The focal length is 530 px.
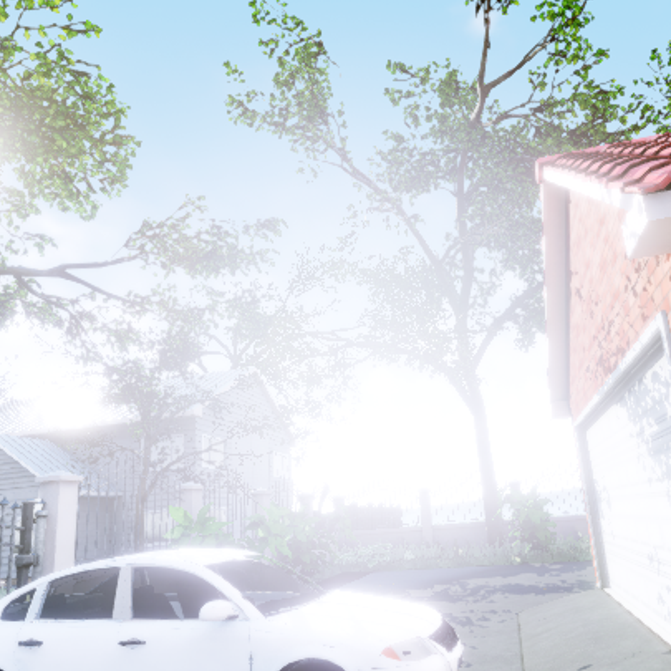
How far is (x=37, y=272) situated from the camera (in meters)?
13.1

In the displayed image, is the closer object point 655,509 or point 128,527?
point 655,509

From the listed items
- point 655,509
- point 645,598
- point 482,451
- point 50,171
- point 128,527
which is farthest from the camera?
point 128,527

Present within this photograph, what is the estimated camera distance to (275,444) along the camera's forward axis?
2942 cm

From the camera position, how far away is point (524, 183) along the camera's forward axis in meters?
20.3

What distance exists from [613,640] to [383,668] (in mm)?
2817

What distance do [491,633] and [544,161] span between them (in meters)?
6.23

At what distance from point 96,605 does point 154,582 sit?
458cm

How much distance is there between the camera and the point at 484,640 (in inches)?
245

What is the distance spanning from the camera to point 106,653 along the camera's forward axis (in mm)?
4018

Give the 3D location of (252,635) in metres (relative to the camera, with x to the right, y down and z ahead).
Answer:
(-0.60, 2.21, 3.74)

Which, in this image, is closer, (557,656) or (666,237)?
(666,237)

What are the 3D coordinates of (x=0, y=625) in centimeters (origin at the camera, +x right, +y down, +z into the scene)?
(-275, 243, 446)

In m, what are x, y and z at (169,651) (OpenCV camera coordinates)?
(-1.23, 2.38, 3.87)

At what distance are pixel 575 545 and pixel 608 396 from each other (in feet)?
42.3

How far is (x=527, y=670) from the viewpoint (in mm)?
4843

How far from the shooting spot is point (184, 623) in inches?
156

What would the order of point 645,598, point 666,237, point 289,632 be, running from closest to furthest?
point 666,237 → point 289,632 → point 645,598

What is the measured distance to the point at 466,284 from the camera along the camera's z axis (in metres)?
19.4

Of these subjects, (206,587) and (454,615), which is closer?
(206,587)

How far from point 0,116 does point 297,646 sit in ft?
45.2

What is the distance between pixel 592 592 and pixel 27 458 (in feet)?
67.1

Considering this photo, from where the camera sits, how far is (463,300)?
64.1 ft
